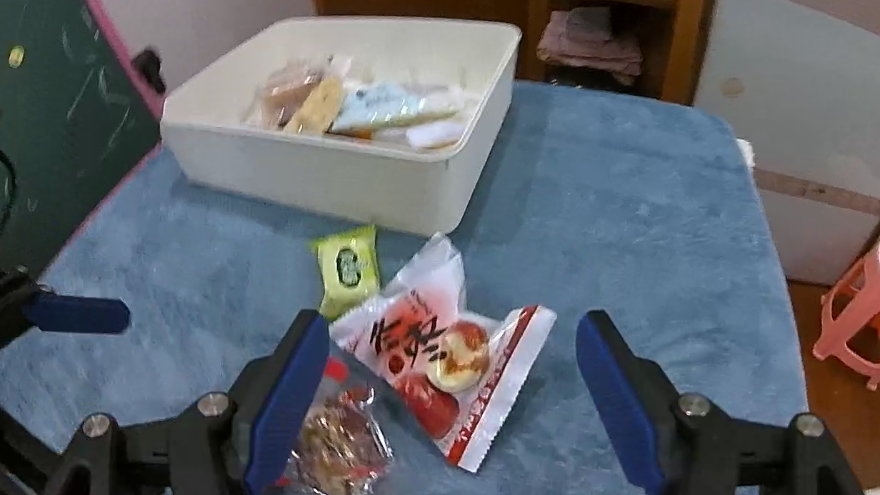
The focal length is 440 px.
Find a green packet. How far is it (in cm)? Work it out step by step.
Pixel: (345, 258)
Opposite edges: (321, 275), (377, 269)
Size in the image = sqrt((377 - 321)**2 + (275 - 269)**2) = 56 px
Physical size ~ 3.9 cm
Depth = focal length * physical size / size in the image = 440 * 3.9 / 56 = 30.6 cm
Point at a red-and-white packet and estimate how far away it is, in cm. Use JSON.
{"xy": [460, 368], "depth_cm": 19.8}
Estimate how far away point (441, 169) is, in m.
0.275
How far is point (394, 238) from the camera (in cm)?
32.8
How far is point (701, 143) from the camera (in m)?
0.409
